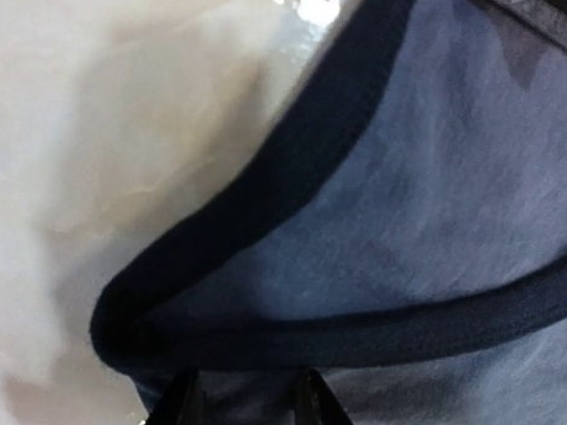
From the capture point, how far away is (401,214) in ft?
0.278

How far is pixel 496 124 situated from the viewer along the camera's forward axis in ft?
0.267

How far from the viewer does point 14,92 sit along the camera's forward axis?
0.224ft

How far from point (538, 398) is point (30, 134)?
0.532ft

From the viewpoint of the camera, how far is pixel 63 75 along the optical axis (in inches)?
2.69

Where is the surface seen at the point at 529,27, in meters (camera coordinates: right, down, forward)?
(0.055, -0.039, 0.075)

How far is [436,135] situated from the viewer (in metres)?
0.081

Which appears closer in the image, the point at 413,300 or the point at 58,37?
the point at 58,37

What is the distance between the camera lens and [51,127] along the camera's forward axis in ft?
0.234

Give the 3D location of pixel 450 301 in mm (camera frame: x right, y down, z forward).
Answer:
(40, 22, 93)

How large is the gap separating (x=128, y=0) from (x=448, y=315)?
0.096 m

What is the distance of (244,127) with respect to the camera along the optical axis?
0.075m

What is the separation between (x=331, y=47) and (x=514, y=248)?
0.213 feet

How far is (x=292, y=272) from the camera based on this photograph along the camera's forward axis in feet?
0.285

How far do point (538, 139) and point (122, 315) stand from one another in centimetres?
10.1

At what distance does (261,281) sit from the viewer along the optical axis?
3.42 inches

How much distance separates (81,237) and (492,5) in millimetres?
99

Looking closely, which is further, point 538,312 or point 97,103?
point 538,312

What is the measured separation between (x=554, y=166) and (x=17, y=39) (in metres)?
0.121

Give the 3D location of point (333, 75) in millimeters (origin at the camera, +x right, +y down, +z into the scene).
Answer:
(9, -25, 73)
